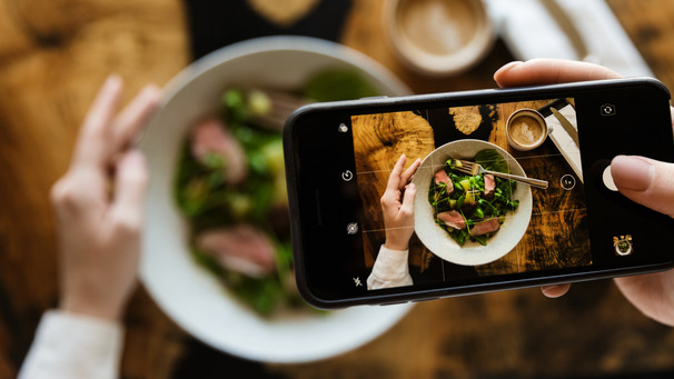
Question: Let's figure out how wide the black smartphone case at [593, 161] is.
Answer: Maybe 7.1 cm.

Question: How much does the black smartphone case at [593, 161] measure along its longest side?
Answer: I make the black smartphone case at [593, 161] about 13.9 cm.

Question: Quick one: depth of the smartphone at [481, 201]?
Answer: Depth: 25.0 cm.

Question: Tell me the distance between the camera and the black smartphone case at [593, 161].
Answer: Somewhere near 25.2 cm.

